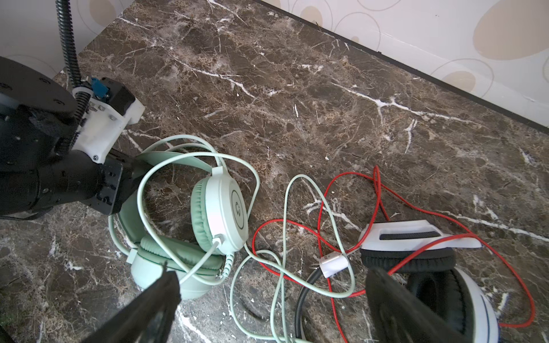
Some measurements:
Query: If you measured from the camera, would the point at 433,160 or the point at 95,141 be closer?
Result: the point at 95,141
Query: Hey, which is nearer the camera, the point at 156,300 or the point at 189,218?
Result: the point at 156,300
Query: How far apart, point to point, are the point at 187,256 and the point at 232,236?
Result: 5.3 cm
Query: I'd like to know the distance between the point at 189,218 and the point at 95,141.
Result: 15.6 cm
Query: how much farther is the point at 474,206 compared to the point at 187,256
Result: 9.8 cm
Query: Along the viewing direction, how far away is the point at 232,236?
Result: 21.2 cm
